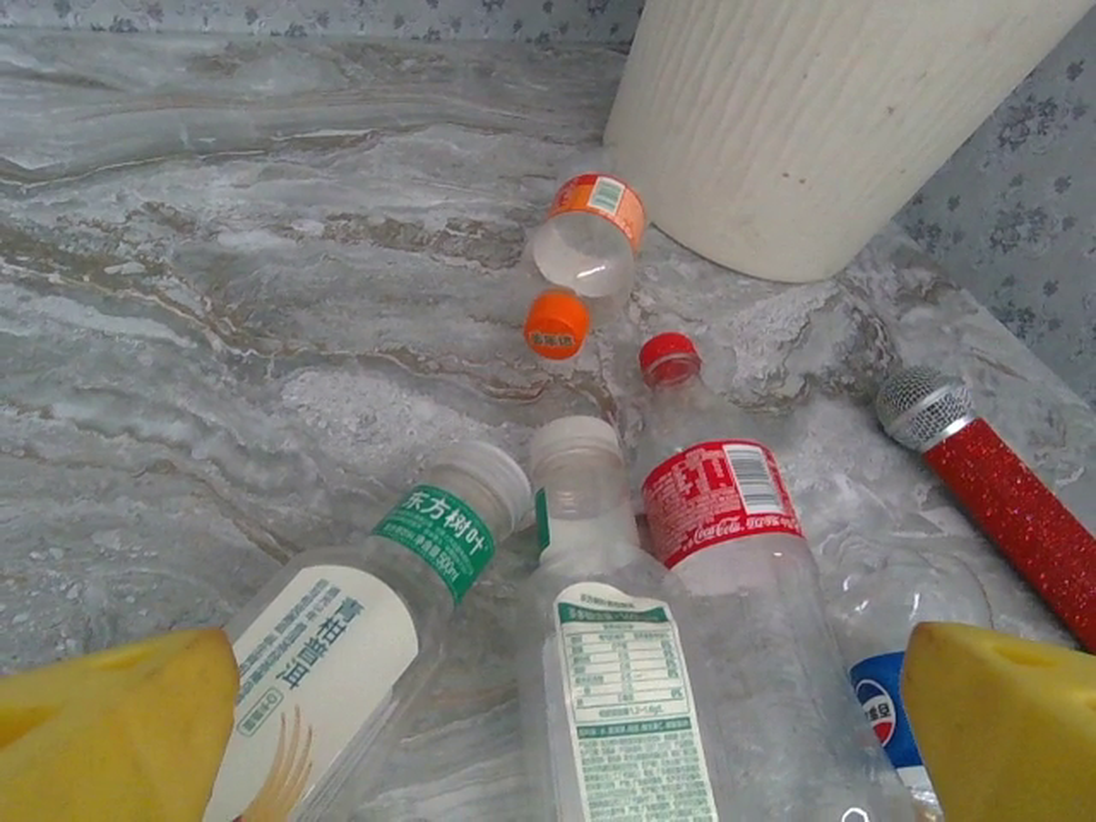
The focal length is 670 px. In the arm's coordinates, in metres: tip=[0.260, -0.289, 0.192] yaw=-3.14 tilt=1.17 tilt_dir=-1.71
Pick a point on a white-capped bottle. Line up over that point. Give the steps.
White-capped bottle: pixel (622, 735)
Going straight down, the gripper lands: below the picture
Gap right in the picture: about 0.057 m
Gap up in the picture: about 0.024 m
Picture right, in the arm's axes = (cos(yaw), sin(yaw)) = (cos(-3.14), sin(-3.14)) = (-1.000, -0.002)
Picture up, in the arm's axes = (-sin(yaw), cos(yaw)) = (0.002, -1.000)
Move = gap right * picture right + gap up * picture up = 0.057 * (-1.000, -0.002) + 0.024 * (0.002, -1.000) = (-0.057, -0.024) m
New position = tip + move = (0.260, -0.289) + (-0.057, -0.024) = (0.203, -0.313) m
Length of the move = sqrt((-0.057)^2 + (-0.024)^2) = 0.062 m
Already lined up (within 0.02 m)? 0.062 >= 0.02, so no
